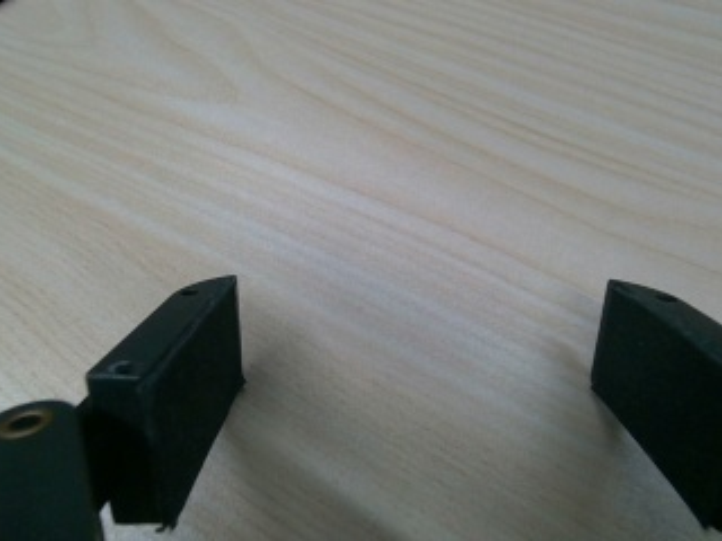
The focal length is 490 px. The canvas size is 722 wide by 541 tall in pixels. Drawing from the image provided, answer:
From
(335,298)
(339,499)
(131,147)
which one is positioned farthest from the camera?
(131,147)

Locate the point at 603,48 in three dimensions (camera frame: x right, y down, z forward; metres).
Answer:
(0.078, -0.072, 0.156)

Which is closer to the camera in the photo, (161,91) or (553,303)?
(553,303)

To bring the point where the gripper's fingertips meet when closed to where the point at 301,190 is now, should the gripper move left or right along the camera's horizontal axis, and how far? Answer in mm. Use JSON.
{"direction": "left", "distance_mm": 26}

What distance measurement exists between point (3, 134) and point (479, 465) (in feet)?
0.504

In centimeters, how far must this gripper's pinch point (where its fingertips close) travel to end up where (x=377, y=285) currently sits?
0.8

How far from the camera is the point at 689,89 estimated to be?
147mm

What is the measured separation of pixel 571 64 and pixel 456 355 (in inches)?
4.16

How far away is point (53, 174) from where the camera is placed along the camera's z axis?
0.133 metres

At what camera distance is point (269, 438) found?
0.099 metres

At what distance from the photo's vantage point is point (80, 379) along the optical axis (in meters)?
0.105

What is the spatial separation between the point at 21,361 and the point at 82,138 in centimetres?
6.6

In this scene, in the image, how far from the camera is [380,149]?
5.36 inches

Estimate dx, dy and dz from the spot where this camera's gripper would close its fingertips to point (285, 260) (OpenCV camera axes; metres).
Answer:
(-0.029, -0.009, 0.007)

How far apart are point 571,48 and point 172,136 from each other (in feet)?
0.418

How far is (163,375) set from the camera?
0.203 ft

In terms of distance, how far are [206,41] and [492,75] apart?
9.3 centimetres

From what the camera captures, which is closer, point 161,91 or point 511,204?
point 511,204

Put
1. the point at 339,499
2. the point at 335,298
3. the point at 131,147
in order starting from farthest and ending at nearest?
the point at 131,147
the point at 335,298
the point at 339,499

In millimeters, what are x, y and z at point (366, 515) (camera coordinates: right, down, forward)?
(1, 46, 92)

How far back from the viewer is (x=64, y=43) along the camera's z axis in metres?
0.160

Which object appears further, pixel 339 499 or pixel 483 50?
pixel 483 50

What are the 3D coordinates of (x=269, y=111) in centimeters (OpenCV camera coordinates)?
(-2.7, -4.7, 14.4)

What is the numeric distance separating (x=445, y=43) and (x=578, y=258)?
0.085 m

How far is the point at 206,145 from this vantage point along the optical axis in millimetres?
138

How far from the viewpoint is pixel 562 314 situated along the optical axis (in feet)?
0.364

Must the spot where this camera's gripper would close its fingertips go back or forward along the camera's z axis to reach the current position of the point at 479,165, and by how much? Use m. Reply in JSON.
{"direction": "forward", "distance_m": 0.021}
